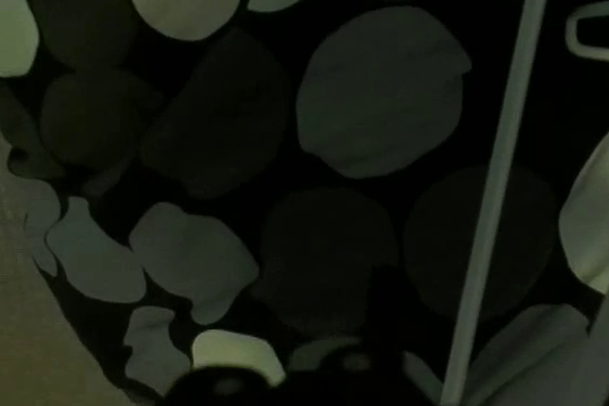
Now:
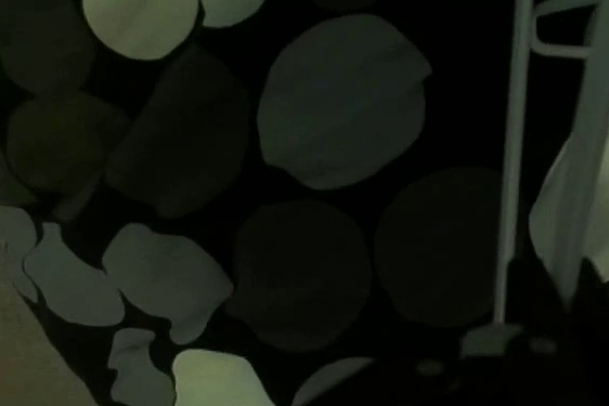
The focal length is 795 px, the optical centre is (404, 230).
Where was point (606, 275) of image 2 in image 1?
out of view
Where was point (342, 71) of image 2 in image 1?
[383, 62]
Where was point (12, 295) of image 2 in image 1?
[23, 268]
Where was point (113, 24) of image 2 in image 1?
[156, 3]
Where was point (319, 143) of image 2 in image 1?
[355, 132]
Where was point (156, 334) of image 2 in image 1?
[176, 313]
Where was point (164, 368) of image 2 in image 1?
[182, 347]
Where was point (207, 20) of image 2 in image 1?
[251, 4]
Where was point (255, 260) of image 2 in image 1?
[283, 245]
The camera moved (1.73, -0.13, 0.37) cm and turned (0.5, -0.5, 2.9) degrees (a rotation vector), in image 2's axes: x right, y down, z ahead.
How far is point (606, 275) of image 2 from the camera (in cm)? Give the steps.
Same point in image 1: out of view, so can't triangulate
Depth ≈ 38.4 cm
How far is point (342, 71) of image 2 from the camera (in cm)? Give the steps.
Same point in image 1: (383, 62)
Lens distortion: small
Corrected for the turn = (383, 62) rotated by (-0.5, 0.5, -2.9) degrees = (382, 70)
Parallax in x = 382 − 342 = 40 px
Pixels from centre = 382 − 404 = -22 px
Depth = (focal length × move right − pixels from centre × move ahead) / parallax = (795 × 1.73 − (-22) × 0.37) / 40 = (1375.35 − (-8.14)) / 40 = 1383.49 / 40 = 34.6 cm
